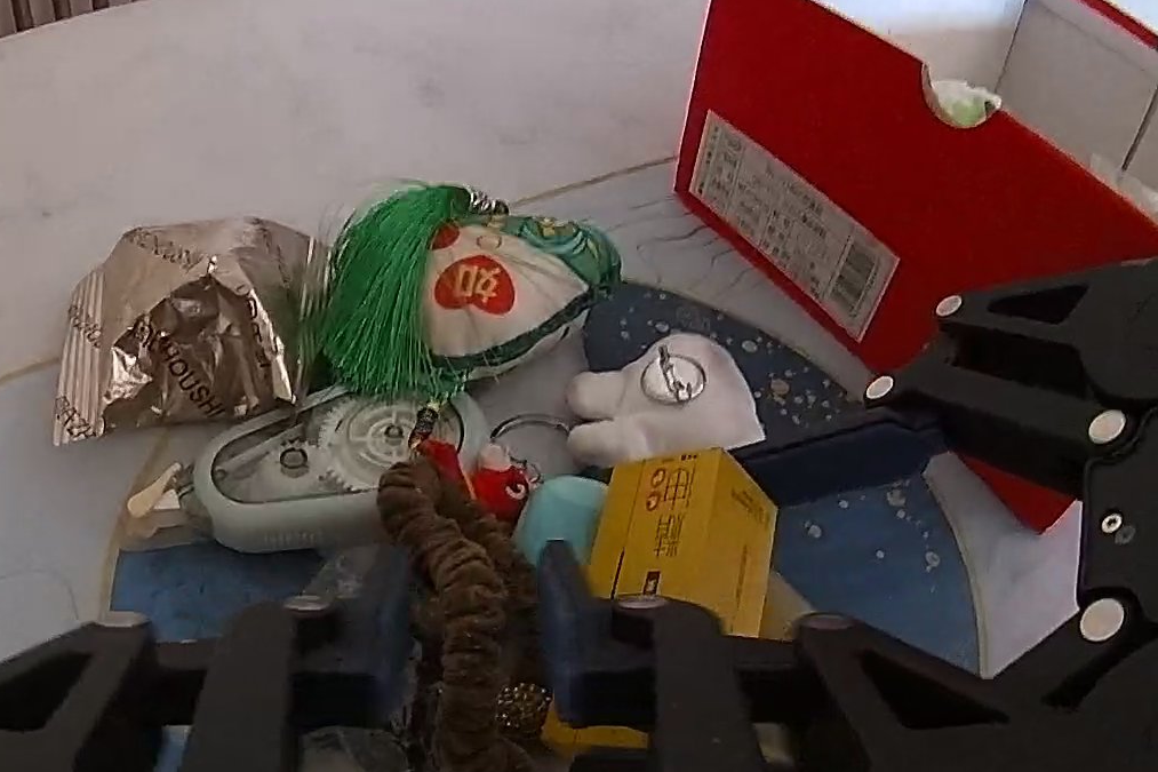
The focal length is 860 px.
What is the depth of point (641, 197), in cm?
35.1
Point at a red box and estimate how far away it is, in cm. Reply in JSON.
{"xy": [814, 150], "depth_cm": 27.5}
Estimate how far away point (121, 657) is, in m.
0.085
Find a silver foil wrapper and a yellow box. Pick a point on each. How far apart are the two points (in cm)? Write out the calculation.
Silver foil wrapper: at (185, 320), depth ≈ 22.7 cm
Yellow box: at (687, 526), depth ≈ 17.9 cm
Gap across the image ≈ 13.4 cm
Depth gap = 22.7 − 17.9 = 4.8 cm
Straight-line distance = √(gap across the image² + depth gap²) = √(13.4² + 4.8²) = 14.2 cm
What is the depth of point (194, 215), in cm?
32.5
